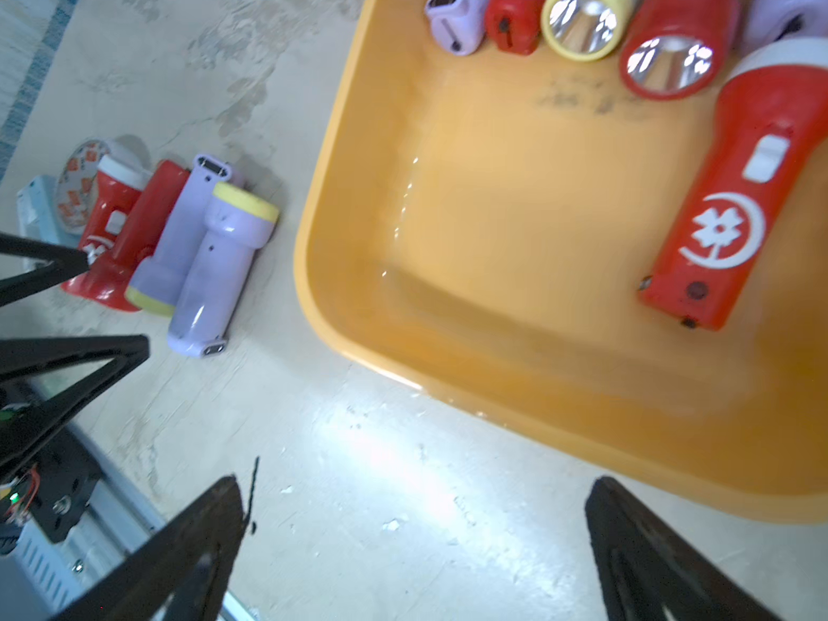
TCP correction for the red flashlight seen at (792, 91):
Right by 16.5 cm, up by 9.4 cm
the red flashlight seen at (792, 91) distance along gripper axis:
11.8 cm
